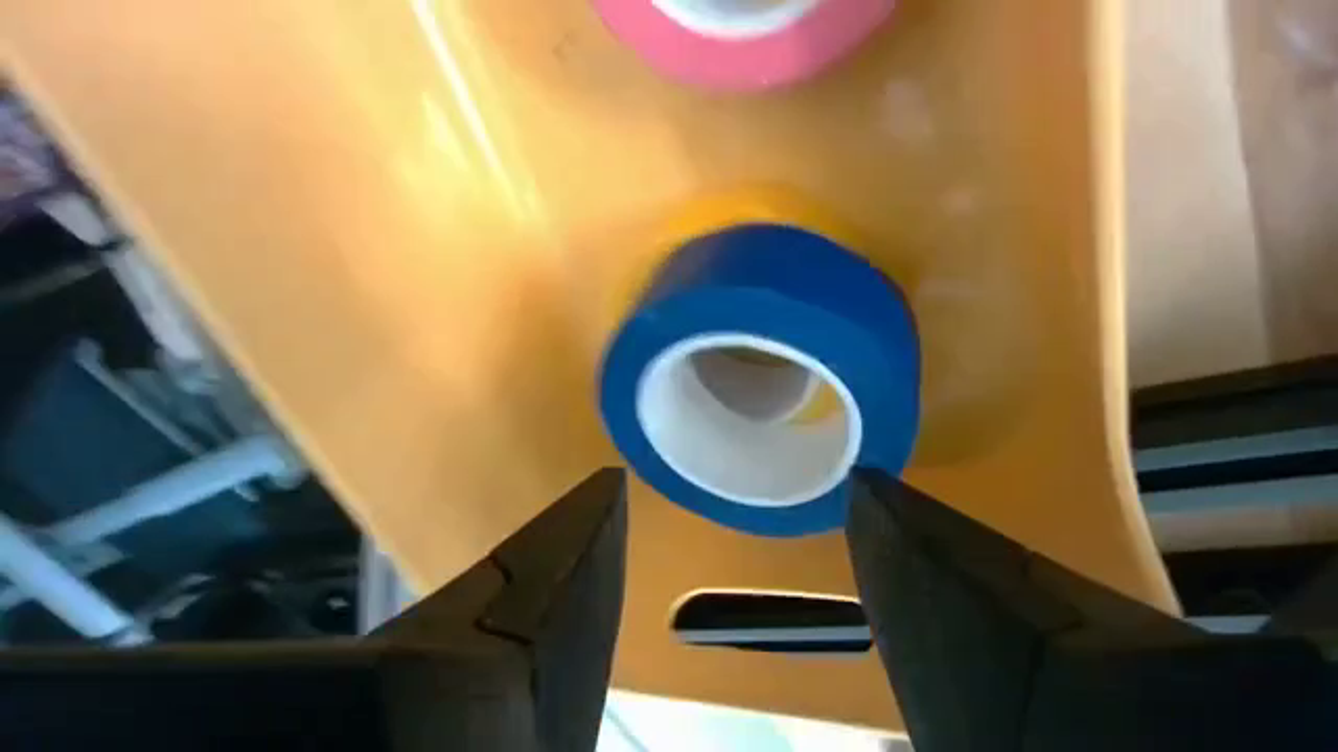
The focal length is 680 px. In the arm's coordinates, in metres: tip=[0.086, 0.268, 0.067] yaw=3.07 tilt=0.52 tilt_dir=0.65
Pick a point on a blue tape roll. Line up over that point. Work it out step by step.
Blue tape roll: pixel (762, 377)
Where the gripper would land: (839, 291)
Offset right in the picture ≈ -0.011 m
Offset up in the picture ≈ -0.015 m
Picture right, in the arm's axes = (cos(yaw), sin(yaw)) = (cos(3.07), sin(3.07)) = (-0.997, 0.072)
Picture up, in the arm's axes = (-sin(yaw), cos(yaw)) = (-0.072, -0.997)
Move = offset right × picture right + offset up × picture up = -0.011 × (-0.997, 0.072) + (-0.015) × (-0.072, -0.997) = (0.012, 0.014) m
Goal = tip + move = (0.086, 0.268) + (0.012, 0.014) = (0.098, 0.282) m
Distance to move = √(0.012² + 0.014²) = 0.018 m
Already lined up (within 0.02 m)? 0.018 < 0.02, so yes
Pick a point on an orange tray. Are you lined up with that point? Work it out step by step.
Orange tray: pixel (291, 314)
Where the gripper would land: (839, 291)
Offset right in the picture ≈ -0.089 m
Offset up in the picture ≈ 0.013 m, after correcting for the viewing angle (in raw pixels, the point is below the landing spot)
Picture right, in the arm's axes = (cos(yaw), sin(yaw)) = (cos(3.07), sin(3.07)) = (-0.997, 0.072)
Picture up, in the arm's axes = (-sin(yaw), cos(yaw)) = (-0.072, -0.997)
Move = offset right × picture right + offset up × picture up = -0.089 × (-0.997, 0.072) + 0.013 × (-0.072, -0.997) = (0.088, -0.019) m
Goal = tip + move = (0.086, 0.268) + (0.088, -0.019) = (0.174, 0.249) m
Distance to move = √(0.088² + (-0.019)²) = 0.090 m
Lined up (within 0.02 m)? 0.090 ≥ 0.02, so no
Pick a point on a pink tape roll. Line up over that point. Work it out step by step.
Pink tape roll: pixel (743, 32)
Where the gripper would land: (839, 291)
Offset right in the picture ≈ -0.023 m
Offset up in the picture ≈ 0.054 m
Picture right, in the arm's axes = (cos(yaw), sin(yaw)) = (cos(3.07), sin(3.07)) = (-0.997, 0.072)
Picture up, in the arm's axes = (-sin(yaw), cos(yaw)) = (-0.072, -0.997)
Move = offset right × picture right + offset up × picture up = -0.023 × (-0.997, 0.072) + 0.054 × (-0.072, -0.997) = (0.019, -0.055) m
Goal = tip + move = (0.086, 0.268) + (0.019, -0.055) = (0.105, 0.213) m
Distance to move = √(0.019² + (-0.055)²) = 0.058 m
Already lined up (within 0.02 m)? 0.058 ≥ 0.02, so no
